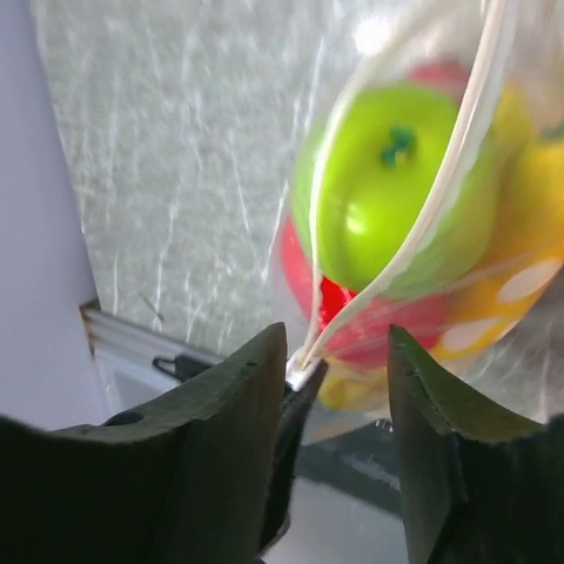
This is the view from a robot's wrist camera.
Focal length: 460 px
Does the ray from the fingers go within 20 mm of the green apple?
Nope
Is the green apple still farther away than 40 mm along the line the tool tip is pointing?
Yep
